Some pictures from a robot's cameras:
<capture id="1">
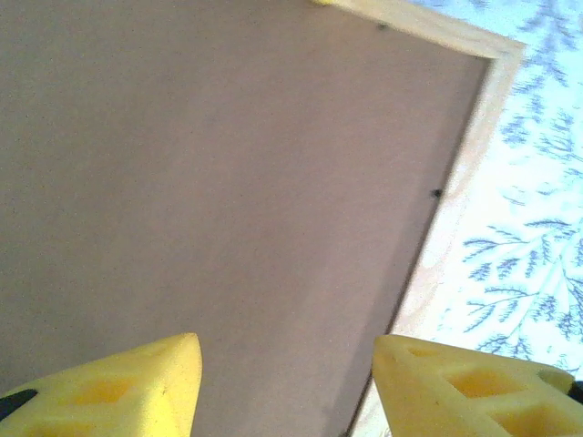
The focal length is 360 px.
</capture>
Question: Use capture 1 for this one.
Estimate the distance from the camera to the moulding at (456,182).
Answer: 215 mm

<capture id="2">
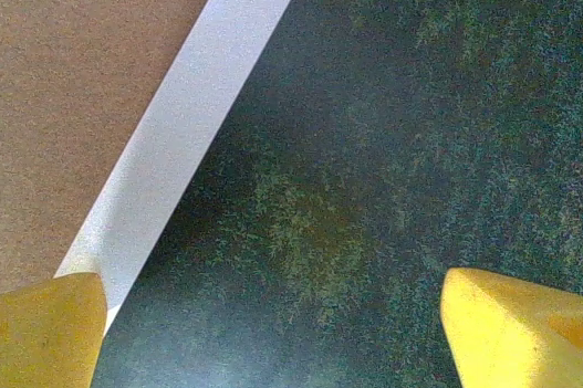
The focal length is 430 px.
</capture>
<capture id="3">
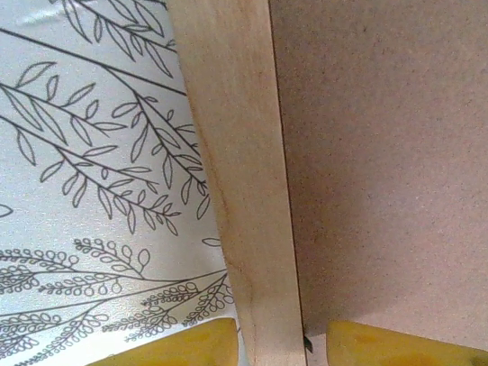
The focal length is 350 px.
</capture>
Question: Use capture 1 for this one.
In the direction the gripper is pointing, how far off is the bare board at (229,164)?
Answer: 142 mm

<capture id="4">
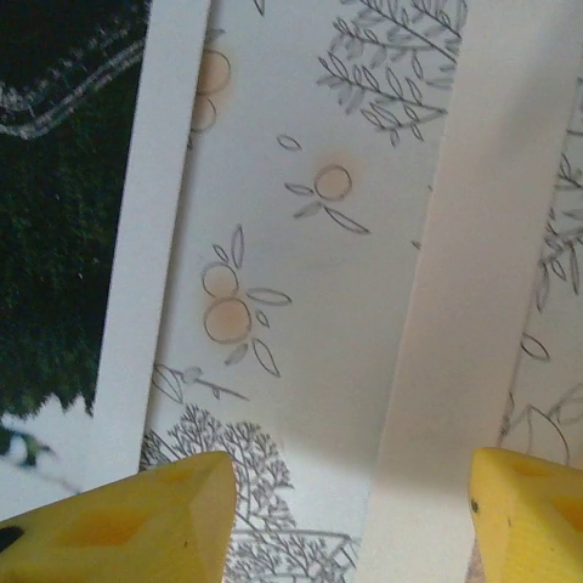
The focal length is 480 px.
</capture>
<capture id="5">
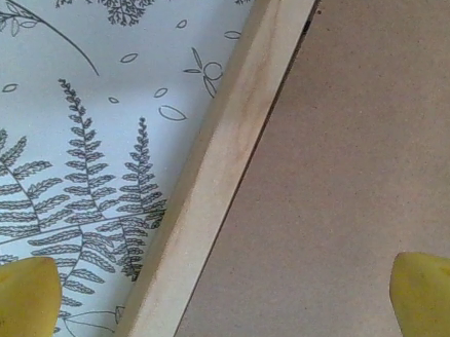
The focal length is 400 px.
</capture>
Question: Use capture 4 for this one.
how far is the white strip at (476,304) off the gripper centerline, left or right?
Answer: right: 27 mm

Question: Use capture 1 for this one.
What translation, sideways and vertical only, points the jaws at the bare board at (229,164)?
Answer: left: 43 mm / up: 7 mm

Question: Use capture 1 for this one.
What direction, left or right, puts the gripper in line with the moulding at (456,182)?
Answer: right

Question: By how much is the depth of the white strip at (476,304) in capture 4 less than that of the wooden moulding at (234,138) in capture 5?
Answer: 28 mm

